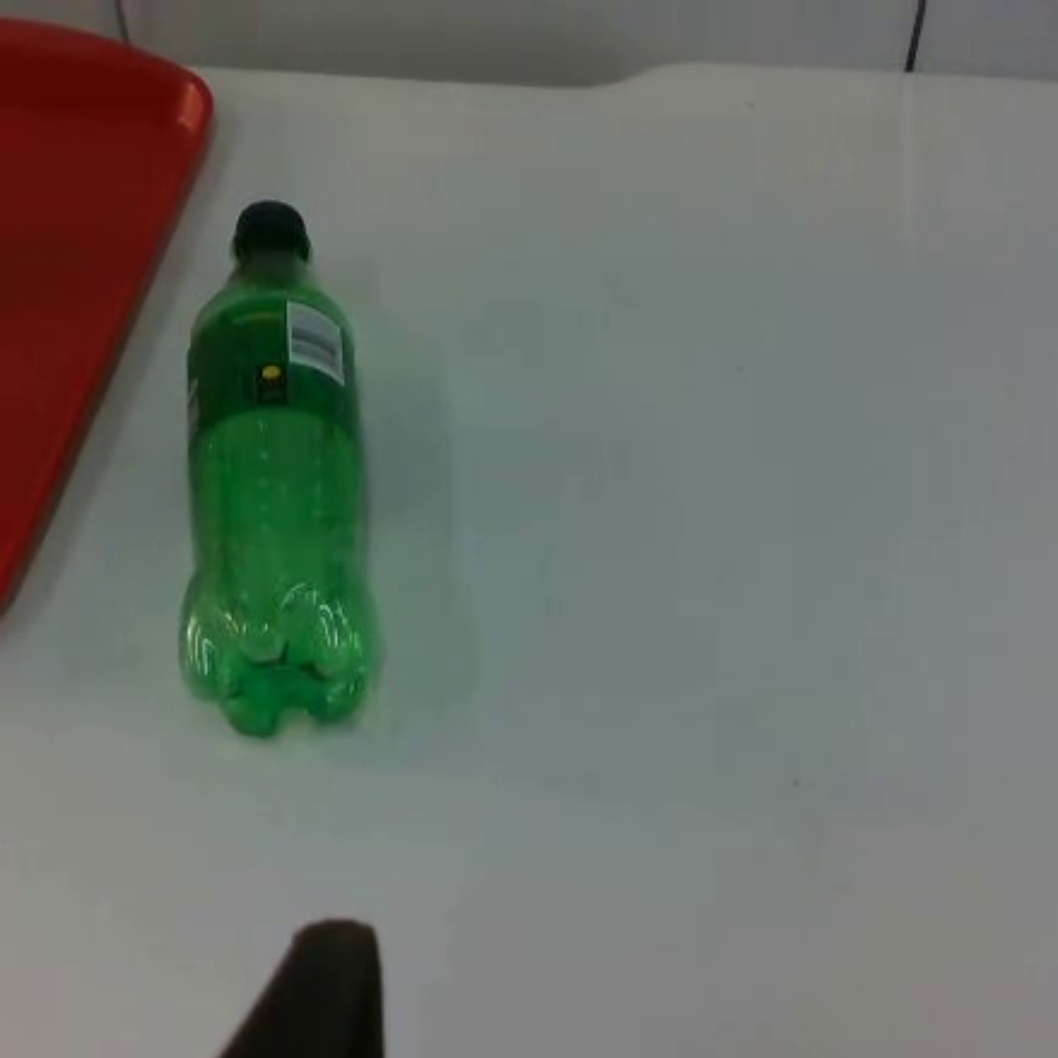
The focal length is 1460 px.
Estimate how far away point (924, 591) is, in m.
0.50
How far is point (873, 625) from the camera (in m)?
0.49
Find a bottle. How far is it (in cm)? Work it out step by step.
Location: (278, 627)
Edge pixels: (189, 468), (362, 468)
Span in pixels = 362 - 189 = 173 px
True span: about 5.8 cm
Distance from the camera = focal length * true span / span in pixels = 1460 * 5.8 / 173 = 48.9 cm
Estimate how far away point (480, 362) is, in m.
0.59
